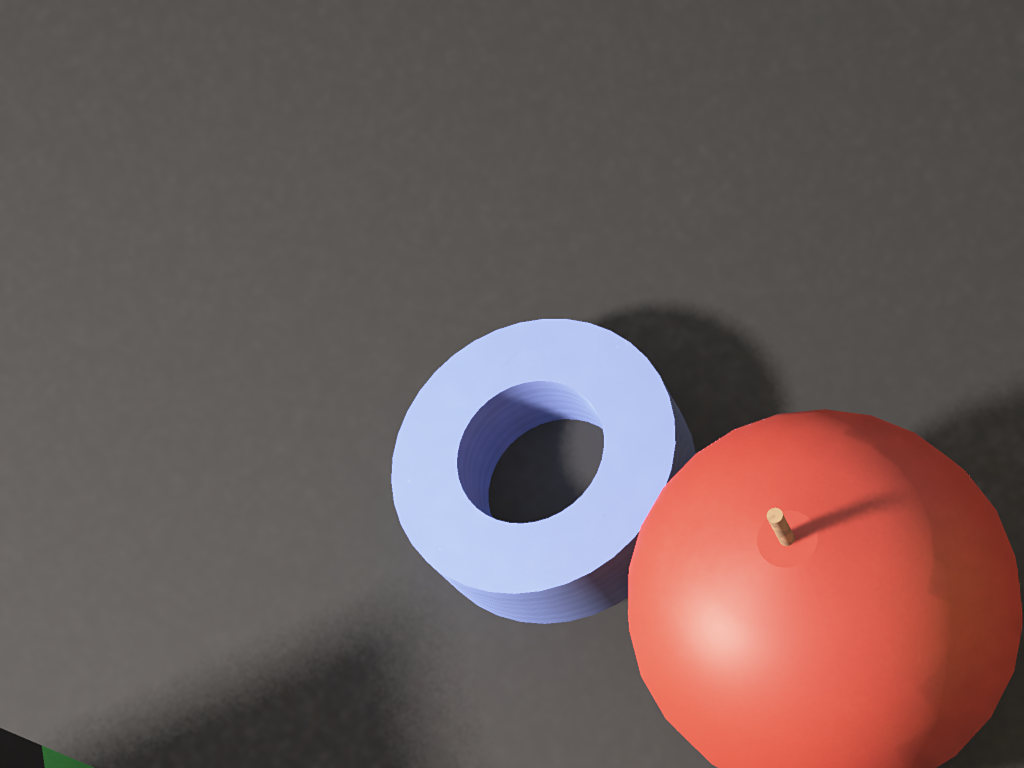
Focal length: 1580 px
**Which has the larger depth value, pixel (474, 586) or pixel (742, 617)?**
Pixel (474, 586)

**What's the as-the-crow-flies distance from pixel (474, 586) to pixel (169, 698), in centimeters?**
8.2 centimetres

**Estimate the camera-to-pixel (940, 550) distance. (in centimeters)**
24.9 centimetres

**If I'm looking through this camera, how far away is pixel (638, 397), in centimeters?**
32.1 centimetres

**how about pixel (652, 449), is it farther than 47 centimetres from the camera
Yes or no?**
No

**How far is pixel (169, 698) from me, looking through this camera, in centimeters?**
34.9 centimetres

